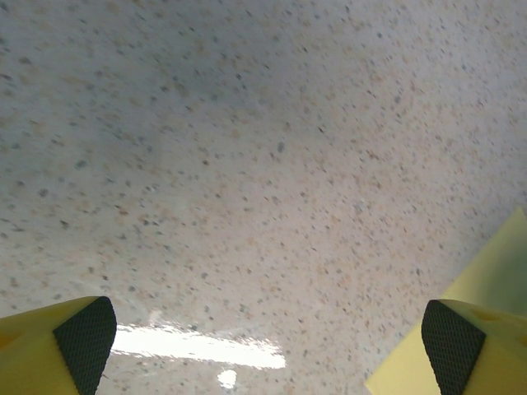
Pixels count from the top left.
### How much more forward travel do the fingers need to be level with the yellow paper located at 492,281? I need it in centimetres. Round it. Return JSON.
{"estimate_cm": 13}

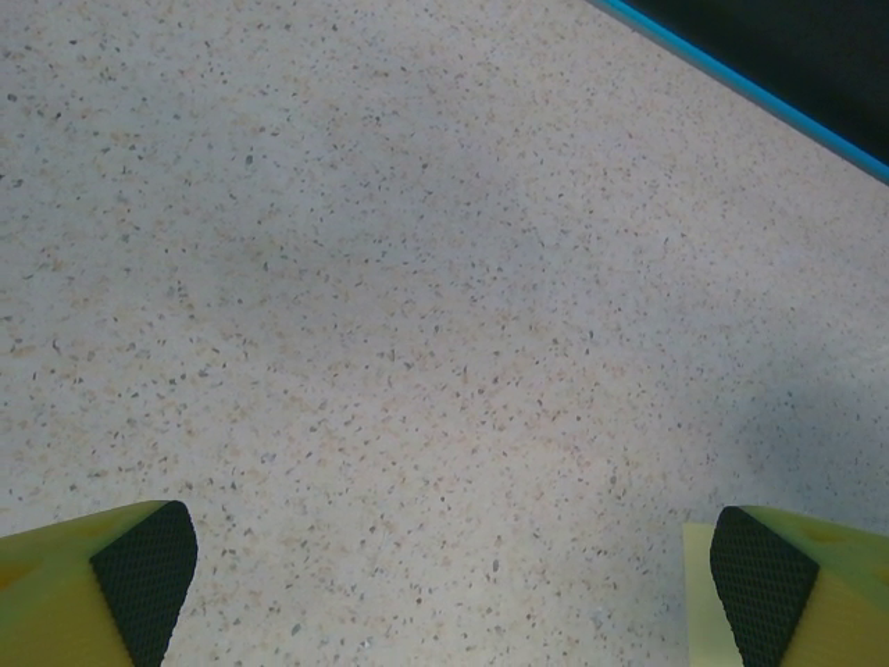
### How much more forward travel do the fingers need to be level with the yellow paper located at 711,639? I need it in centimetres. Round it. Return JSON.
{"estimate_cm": 12}

